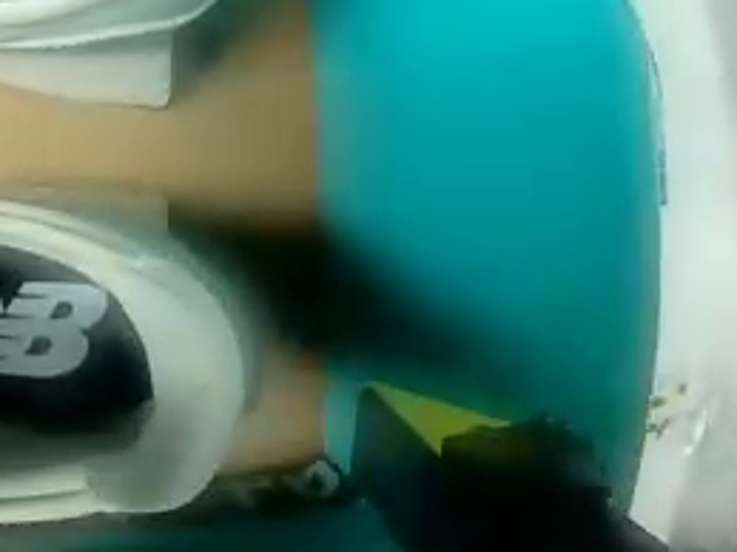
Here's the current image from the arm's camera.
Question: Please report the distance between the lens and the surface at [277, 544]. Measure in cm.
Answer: In camera coordinates, the surface at [277, 544] has a depth of 17.8 cm.

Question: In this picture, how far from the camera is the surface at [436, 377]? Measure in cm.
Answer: The surface at [436, 377] sits 16.6 cm from the camera.

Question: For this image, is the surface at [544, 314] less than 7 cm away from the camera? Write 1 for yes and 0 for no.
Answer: 0

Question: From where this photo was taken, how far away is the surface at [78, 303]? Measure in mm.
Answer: The surface at [78, 303] appears at a camera distance of 154 mm.

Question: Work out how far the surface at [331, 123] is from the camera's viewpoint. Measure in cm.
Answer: From where the picture was taken, the surface at [331, 123] is about 21.5 cm away.

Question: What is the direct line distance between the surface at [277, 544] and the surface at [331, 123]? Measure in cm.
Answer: The distance separating the surface at [277, 544] and the surface at [331, 123] is roughly 14.6 cm.

